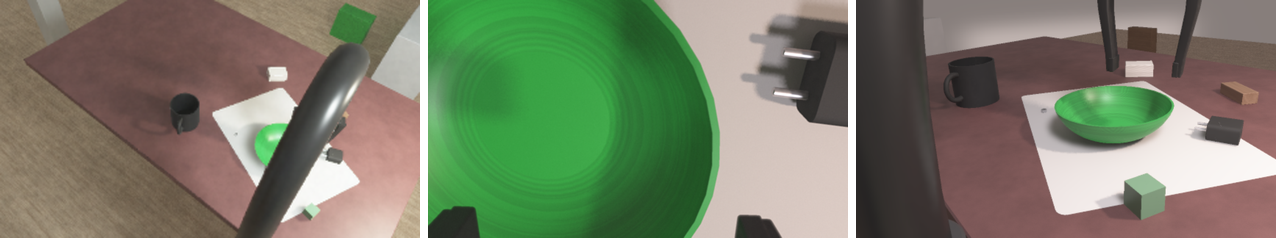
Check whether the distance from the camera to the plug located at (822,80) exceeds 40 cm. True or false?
False

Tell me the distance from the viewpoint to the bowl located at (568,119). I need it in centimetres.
About 21 cm

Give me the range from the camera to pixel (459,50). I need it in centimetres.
About 19 cm

